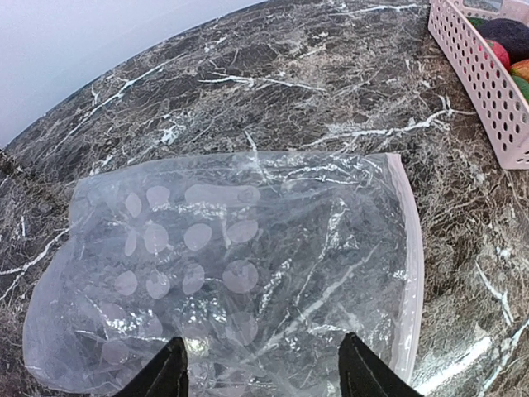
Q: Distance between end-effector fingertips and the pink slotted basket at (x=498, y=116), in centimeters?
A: approximately 30.6 cm
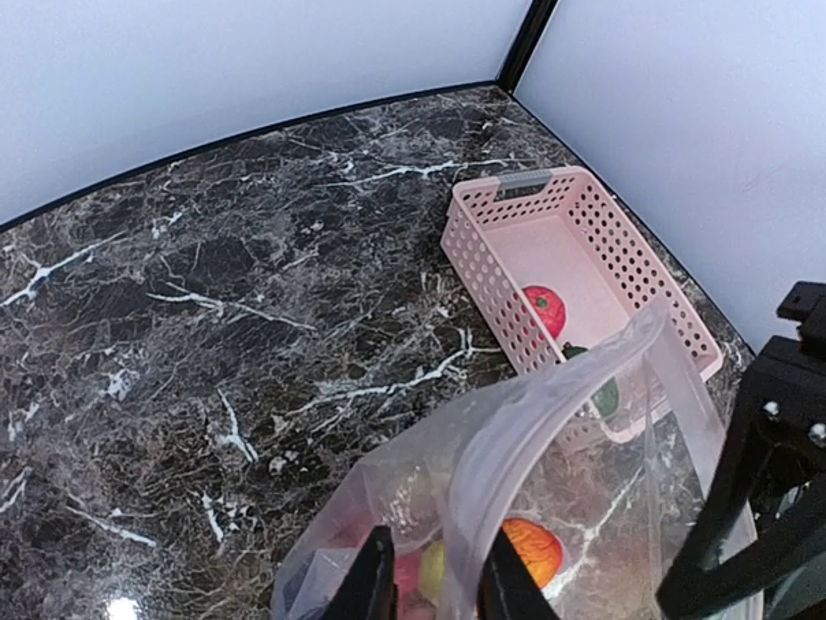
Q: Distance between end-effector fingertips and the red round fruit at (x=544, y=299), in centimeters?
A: approximately 36.7 cm
